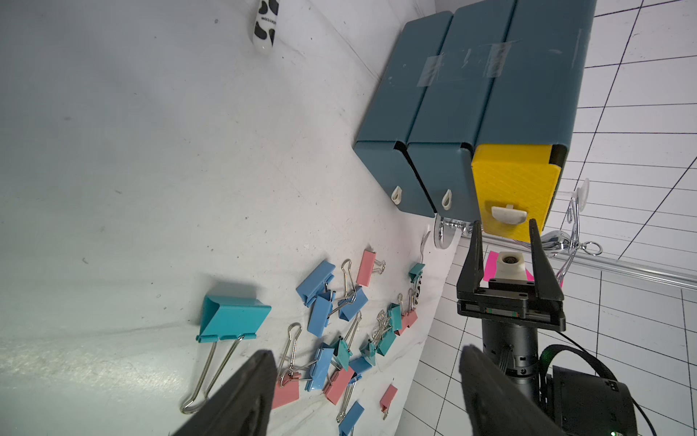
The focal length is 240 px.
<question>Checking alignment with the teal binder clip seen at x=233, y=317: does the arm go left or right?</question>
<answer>Left</answer>
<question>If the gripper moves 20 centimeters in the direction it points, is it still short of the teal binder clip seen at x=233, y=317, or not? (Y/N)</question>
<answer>N</answer>
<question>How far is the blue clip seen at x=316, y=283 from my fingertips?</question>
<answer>About 0.204 meters</answer>
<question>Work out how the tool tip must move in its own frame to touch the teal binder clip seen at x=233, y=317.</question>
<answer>Left: 0.108 meters, down: 0.075 meters and forward: 0.088 meters</answer>
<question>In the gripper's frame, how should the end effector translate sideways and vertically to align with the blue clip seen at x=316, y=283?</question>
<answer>Left: 0.052 meters and down: 0.108 meters</answer>
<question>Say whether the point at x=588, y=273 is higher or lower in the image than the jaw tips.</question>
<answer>Higher</answer>
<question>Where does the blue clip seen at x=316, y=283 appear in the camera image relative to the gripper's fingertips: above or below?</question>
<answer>Above</answer>
